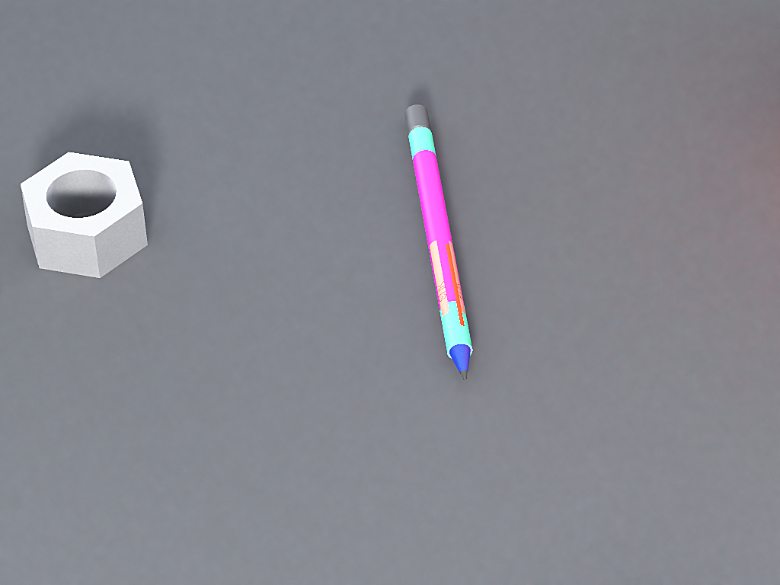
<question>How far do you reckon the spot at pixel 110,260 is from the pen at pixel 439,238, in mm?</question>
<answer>94 mm</answer>
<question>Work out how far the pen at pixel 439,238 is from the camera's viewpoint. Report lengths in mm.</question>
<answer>809 mm</answer>
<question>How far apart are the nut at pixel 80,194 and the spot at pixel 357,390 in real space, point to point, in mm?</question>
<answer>110 mm</answer>
